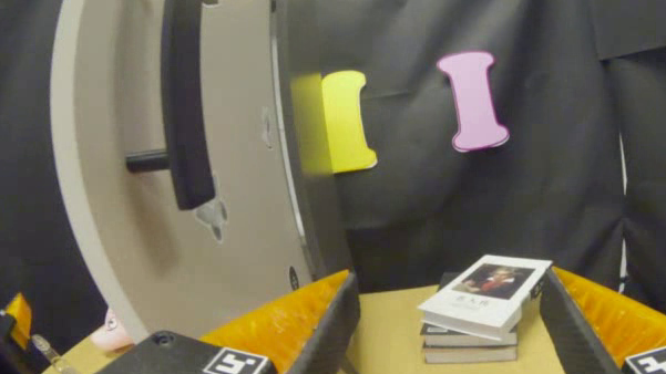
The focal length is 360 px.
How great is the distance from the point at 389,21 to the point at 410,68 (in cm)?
17.3

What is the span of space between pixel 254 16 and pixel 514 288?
2.074 ft

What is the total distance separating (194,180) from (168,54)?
55 mm

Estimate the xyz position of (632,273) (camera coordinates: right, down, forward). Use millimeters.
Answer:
(863, 351, 760)

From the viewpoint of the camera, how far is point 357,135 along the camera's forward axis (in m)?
0.881

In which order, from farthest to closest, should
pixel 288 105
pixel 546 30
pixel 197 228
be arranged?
pixel 546 30 > pixel 288 105 > pixel 197 228

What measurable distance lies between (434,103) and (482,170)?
239 mm

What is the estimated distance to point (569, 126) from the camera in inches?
30.13

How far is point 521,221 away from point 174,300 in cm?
92.4

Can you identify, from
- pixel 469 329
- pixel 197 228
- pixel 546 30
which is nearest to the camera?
pixel 197 228

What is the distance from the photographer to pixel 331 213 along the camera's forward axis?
648mm

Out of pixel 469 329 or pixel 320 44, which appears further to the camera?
pixel 320 44

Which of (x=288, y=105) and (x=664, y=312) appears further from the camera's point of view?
(x=664, y=312)

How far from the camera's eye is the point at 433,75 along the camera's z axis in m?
0.850

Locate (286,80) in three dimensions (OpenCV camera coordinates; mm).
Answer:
(-65, -148, 429)

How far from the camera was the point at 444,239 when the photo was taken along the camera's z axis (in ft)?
2.964

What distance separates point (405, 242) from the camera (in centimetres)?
90.9

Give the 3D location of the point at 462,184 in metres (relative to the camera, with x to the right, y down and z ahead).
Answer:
(0.333, -0.004, 0.868)

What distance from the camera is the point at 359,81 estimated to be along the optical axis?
0.874 m

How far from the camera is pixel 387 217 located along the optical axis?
2.942 feet

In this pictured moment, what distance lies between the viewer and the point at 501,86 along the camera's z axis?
2.616ft

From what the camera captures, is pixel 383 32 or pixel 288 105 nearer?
pixel 288 105

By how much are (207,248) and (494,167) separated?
0.823 metres
